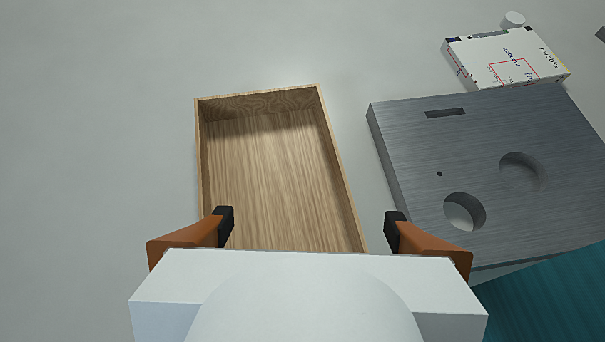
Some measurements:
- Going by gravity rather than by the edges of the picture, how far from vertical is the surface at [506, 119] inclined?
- Around 90 degrees.
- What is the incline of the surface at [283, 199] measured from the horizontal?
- Around 0 degrees.
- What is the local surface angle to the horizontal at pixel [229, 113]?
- Around 90 degrees.
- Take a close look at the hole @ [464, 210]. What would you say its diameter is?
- Around 30 mm.
